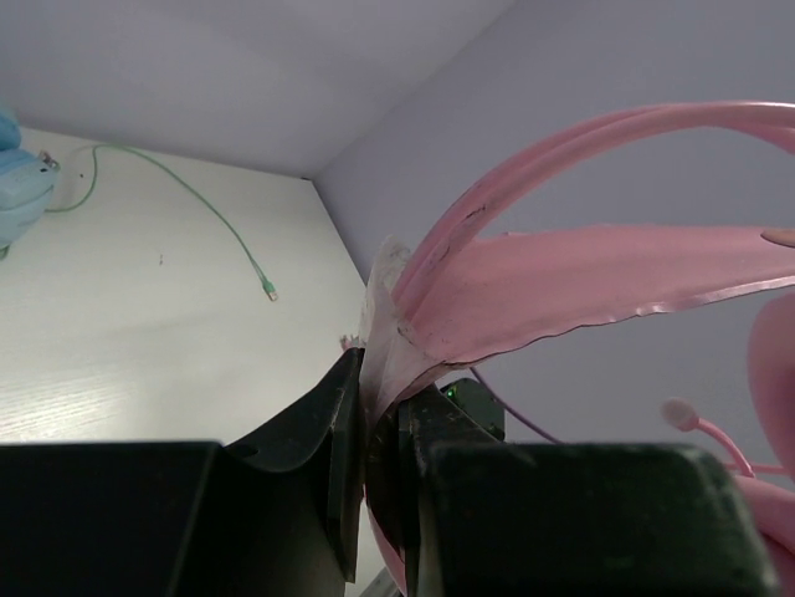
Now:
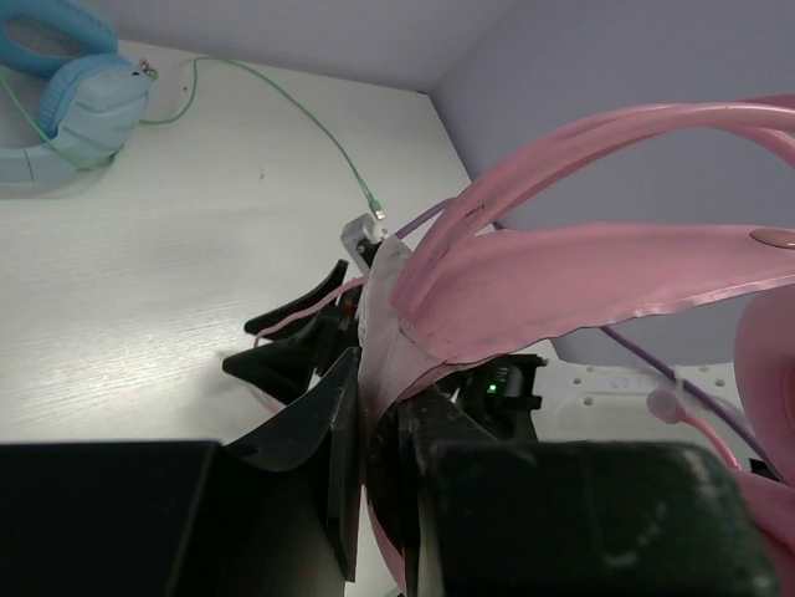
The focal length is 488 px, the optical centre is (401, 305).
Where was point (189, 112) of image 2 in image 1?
[87, 199]
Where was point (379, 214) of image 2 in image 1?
[272, 295]
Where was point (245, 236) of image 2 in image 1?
[147, 322]
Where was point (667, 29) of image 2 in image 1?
[509, 151]
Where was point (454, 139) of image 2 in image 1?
[336, 222]
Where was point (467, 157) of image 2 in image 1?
[349, 238]
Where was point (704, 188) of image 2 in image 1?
hidden
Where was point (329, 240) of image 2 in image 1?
[228, 322]
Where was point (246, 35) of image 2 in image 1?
[146, 127]
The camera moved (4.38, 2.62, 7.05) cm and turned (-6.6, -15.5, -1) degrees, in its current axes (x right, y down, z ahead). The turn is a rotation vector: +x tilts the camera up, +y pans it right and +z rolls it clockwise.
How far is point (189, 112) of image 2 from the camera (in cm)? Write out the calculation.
Same point in image 1: (87, 199)
Lens distortion: small
Without the rotation = (87, 199) rotated by (6.6, 15.5, 1) degrees = (245, 151)
Disparity in x = 245 - 189 = 56 px
Pixels from centre = 245 - 401 = -156 px
Depth = (focal length * move right - pixels from centre * move ahead) / disparity = (488 * 4.38 - (-156) * 7.05) / 56 = (2137.44 - (-1099.8)) / 56 = 3237.24 / 56 = 57.8 cm
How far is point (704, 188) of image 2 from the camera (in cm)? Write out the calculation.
Same point in image 1: hidden, so can't triangulate
Depth ≈ 69.1 cm
